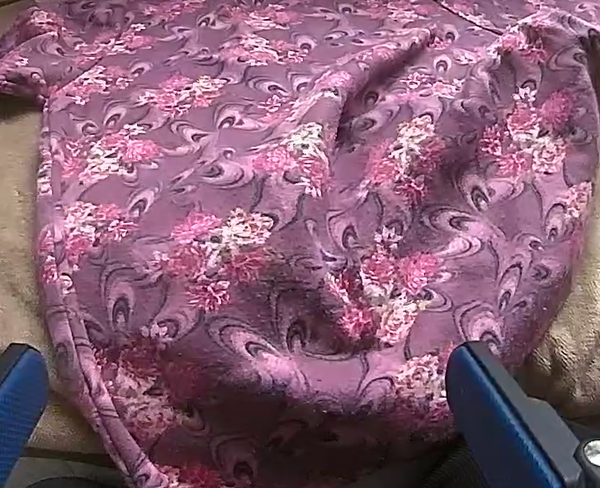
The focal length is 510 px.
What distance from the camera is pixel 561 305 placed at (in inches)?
10.65

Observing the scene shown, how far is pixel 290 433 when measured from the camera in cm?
24.2

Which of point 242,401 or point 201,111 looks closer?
point 242,401

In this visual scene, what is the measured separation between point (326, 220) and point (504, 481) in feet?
0.674

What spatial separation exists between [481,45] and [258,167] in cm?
27.6

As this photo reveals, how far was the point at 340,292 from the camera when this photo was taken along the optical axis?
0.864 ft

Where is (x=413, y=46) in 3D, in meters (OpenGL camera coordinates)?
(0.098, 0.164, -0.399)

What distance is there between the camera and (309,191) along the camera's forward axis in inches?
10.76

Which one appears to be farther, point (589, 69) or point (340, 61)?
point (340, 61)

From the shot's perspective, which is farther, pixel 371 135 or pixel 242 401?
pixel 371 135

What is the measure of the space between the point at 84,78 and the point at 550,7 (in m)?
0.499

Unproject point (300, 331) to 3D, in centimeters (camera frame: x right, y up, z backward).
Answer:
(0.1, -4.4, -25.4)

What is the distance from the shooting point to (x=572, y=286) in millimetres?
275

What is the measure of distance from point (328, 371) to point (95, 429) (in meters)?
0.121

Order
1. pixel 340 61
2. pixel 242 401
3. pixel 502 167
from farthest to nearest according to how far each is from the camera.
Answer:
1. pixel 340 61
2. pixel 502 167
3. pixel 242 401

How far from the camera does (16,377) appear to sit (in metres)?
0.091

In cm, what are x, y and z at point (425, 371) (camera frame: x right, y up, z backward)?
(6.3, -6.3, -24.3)

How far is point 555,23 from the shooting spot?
298mm

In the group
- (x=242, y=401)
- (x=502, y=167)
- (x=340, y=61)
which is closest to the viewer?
(x=242, y=401)

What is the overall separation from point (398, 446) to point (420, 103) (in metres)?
0.205

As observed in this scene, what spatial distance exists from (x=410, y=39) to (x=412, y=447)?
319mm

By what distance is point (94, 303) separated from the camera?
0.256 metres

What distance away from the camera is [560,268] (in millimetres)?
260
